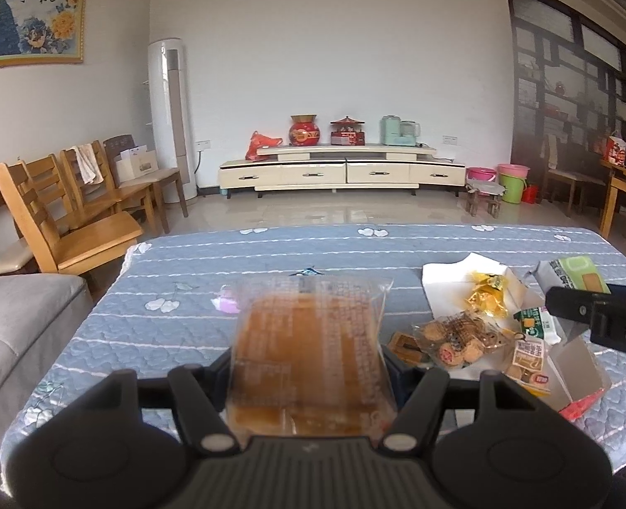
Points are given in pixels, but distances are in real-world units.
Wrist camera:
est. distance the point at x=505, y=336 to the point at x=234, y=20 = 2.81 m
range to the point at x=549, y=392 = 0.22 m
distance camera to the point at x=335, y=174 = 2.45 m
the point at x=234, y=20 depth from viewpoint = 2.00 m
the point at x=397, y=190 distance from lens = 2.64 m
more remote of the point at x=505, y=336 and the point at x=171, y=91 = the point at x=171, y=91
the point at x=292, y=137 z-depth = 2.46 m
